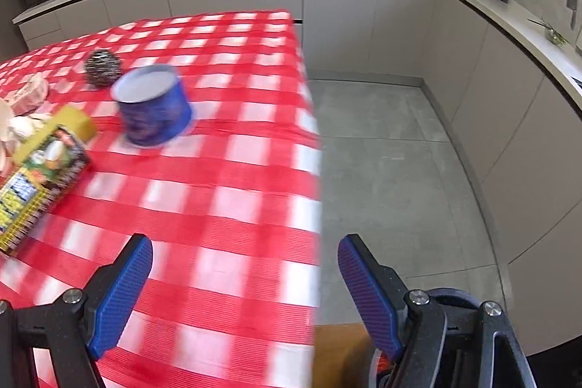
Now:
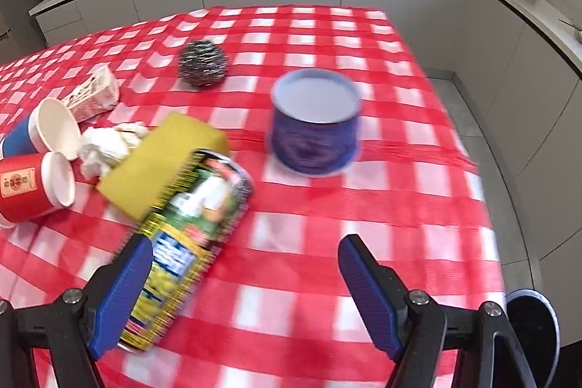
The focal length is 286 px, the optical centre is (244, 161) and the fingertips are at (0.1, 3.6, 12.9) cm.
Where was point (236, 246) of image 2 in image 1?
[76, 194]
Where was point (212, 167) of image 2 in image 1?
[59, 135]
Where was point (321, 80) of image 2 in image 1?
[159, 72]
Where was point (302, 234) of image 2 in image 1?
[119, 188]
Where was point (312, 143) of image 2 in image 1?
[133, 119]
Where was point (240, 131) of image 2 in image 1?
[110, 117]
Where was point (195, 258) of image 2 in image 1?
[37, 191]
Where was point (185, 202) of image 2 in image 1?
[36, 155]
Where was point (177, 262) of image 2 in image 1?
[25, 191]
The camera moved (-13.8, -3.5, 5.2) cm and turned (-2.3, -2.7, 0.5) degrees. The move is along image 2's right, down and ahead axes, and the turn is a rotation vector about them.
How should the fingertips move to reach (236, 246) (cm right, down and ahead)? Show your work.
Same point in image 1: (76, 194)
Lens distortion: too large to triangulate
Estimated depth ≈ 18.9 cm
Right of the camera ≈ -0.6 cm
Down from the camera ≈ 5.8 cm
Offset = (right, down, depth) - fingertips = (-0.6, 5.8, 18.9) - (0.1, 3.6, 12.9) = (-0.7, 2.2, 6.0) cm
Between the fingers? no
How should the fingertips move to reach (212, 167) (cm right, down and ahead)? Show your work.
Same point in image 1: (59, 135)
Lens distortion: too large to triangulate
Estimated depth ≈ 17.2 cm
Right of the camera = (x - centre x) × depth / focal length = (212 - 244) × 17.2 / 286 = -1.9 cm
Down from the camera = (y - centre y) × depth / focal length = (167 - 161) × 17.2 / 286 = 0.4 cm
Offset = (right, down, depth) - fingertips = (-1.9, 0.4, 17.2) - (0.1, 3.6, 12.9) = (-2.0, -3.2, 4.3) cm
Between the fingers? no
